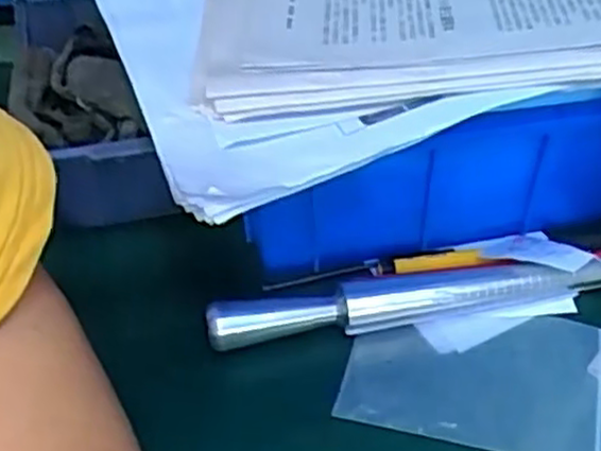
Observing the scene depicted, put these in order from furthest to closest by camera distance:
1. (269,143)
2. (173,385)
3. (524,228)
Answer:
1. (524,228)
2. (173,385)
3. (269,143)

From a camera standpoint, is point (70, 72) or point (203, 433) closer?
point (203, 433)

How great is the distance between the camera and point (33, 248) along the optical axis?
0.899 ft

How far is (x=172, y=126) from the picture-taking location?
1.118 ft

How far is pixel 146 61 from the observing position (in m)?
0.377

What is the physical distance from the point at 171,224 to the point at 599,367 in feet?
0.752

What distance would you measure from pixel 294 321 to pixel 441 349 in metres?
0.070

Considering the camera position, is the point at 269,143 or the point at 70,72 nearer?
the point at 269,143

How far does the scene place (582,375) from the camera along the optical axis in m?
0.343

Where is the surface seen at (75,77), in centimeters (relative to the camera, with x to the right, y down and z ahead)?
(-11.2, -7.4, 41.7)

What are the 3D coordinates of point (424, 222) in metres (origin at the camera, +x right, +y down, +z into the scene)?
(0.061, -0.002, 0.385)

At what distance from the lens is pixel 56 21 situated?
502 millimetres

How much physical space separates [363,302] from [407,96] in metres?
0.096

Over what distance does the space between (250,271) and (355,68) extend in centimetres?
11.9

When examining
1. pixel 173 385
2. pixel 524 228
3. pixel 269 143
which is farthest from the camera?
pixel 524 228

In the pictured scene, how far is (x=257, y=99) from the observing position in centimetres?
32.8

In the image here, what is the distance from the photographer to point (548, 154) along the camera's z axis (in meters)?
0.362

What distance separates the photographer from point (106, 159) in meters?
0.389

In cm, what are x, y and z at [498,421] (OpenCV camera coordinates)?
(8.4, 8.4, 32.5)

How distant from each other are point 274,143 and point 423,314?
0.362 feet

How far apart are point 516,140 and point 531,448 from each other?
0.136 m

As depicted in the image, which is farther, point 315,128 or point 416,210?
point 416,210

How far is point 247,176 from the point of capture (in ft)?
0.983
